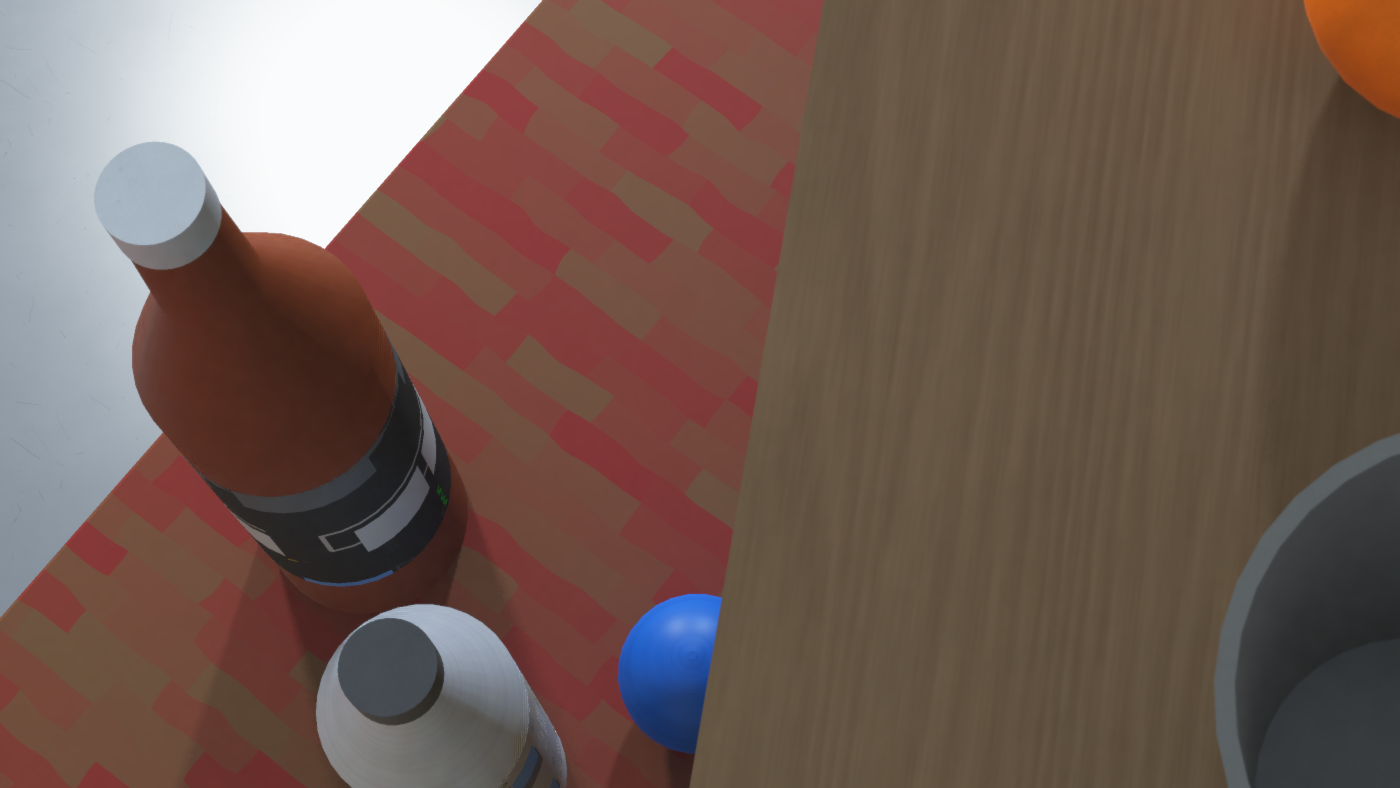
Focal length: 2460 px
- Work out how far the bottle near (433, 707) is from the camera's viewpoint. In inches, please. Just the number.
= 29.4
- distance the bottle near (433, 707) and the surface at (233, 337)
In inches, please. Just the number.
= 5.1
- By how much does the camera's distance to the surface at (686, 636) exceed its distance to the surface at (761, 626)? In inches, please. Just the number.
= 15.9
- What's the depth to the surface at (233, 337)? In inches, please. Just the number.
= 27.9
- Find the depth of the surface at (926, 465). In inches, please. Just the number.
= 18.0
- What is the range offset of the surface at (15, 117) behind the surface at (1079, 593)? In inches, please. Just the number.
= 49.2
